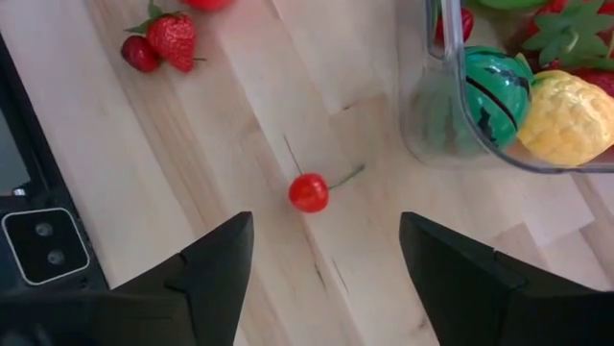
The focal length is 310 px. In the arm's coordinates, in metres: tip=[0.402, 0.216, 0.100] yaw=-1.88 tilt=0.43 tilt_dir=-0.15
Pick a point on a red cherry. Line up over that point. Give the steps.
Red cherry: at (307, 192)
Going straight down, the gripper lands at: (333, 210)
Gap right in the picture ≈ -0.017 m
Gap up in the picture ≈ 0.011 m
Picture right, in the arm's axes = (cos(yaw), sin(yaw)) = (cos(-1.88), sin(-1.88)) = (-0.304, -0.953)
Picture up, in the arm's axes = (-sin(yaw), cos(yaw)) = (0.953, -0.304)
Move = gap right × picture right + gap up × picture up = -0.017 × (-0.304, -0.953) + 0.011 × (0.953, -0.304) = (0.016, 0.013) m
Goal = tip + move = (0.402, 0.216) + (0.016, 0.013) = (0.418, 0.229) m
Length of the move = √(0.016² + 0.013²) = 0.021 m
Already lined up (within 0.02 m)? 0.021 ≥ 0.02, so no
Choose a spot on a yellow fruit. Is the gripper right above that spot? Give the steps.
Yellow fruit: at (566, 121)
Going straight down, the gripper lands at: (333, 210)
Gap right in the picture ≈ 0.125 m
Gap up in the picture ≈ 0.050 m
Picture right, in the arm's axes = (cos(yaw), sin(yaw)) = (cos(-1.88), sin(-1.88)) = (-0.304, -0.953)
Picture up, in the arm's axes = (-sin(yaw), cos(yaw)) = (0.953, -0.304)
Move = gap right × picture right + gap up × picture up = 0.125 × (-0.304, -0.953) + 0.050 × (0.953, -0.304) = (0.010, -0.134) m
Goal = tip + move = (0.402, 0.216) + (0.010, -0.134) = (0.412, 0.082) m
Length of the move = √(0.010² + (-0.134)²) = 0.134 m
Lined up (within 0.02 m)? 0.134 ≥ 0.02, so no
